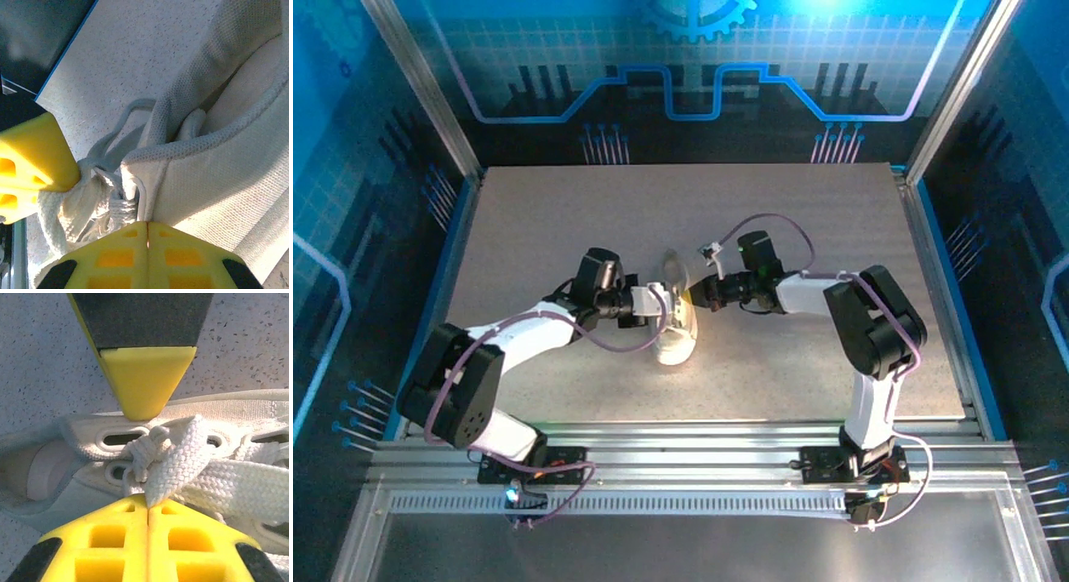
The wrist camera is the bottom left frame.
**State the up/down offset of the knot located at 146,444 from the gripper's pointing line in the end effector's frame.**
0.011m up.

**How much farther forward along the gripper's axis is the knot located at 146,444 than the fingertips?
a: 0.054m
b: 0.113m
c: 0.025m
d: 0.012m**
c: 0.025m

